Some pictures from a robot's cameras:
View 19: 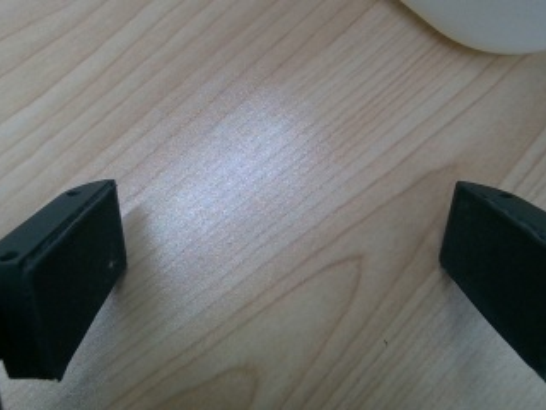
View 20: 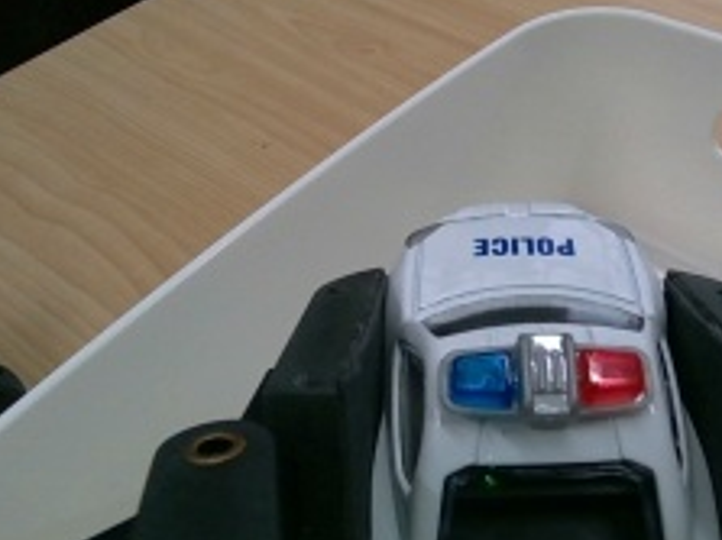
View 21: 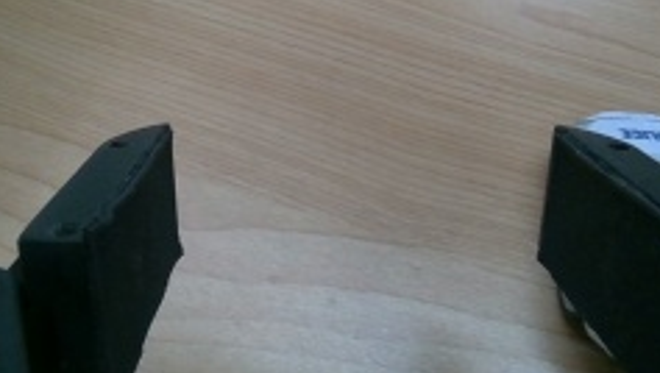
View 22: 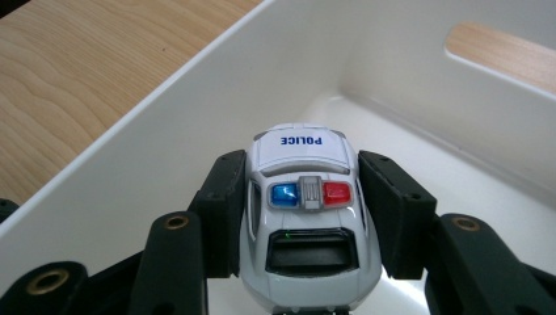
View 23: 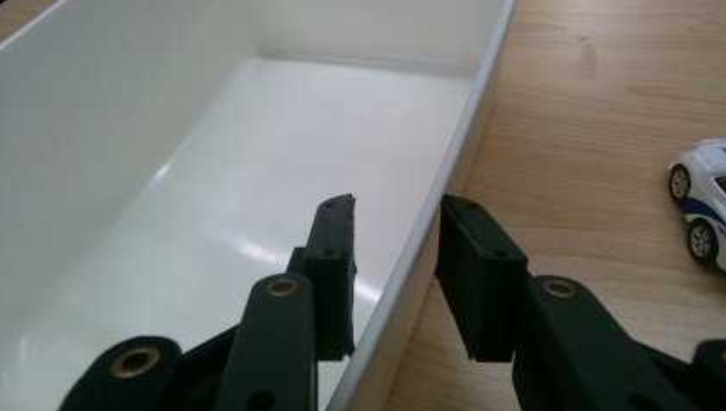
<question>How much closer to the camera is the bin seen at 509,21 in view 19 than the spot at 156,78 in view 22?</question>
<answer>4 inches</answer>
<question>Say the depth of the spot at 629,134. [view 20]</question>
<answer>10 inches</answer>
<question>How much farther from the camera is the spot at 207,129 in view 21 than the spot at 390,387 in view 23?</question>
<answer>1 inch</answer>
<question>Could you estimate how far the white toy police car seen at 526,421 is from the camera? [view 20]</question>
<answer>3 inches</answer>
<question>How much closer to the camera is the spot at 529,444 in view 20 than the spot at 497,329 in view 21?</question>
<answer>3 inches</answer>
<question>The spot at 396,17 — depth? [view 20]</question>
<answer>17 inches</answer>
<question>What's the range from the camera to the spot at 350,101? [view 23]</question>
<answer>9 inches</answer>
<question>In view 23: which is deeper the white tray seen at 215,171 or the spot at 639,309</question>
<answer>the white tray seen at 215,171</answer>
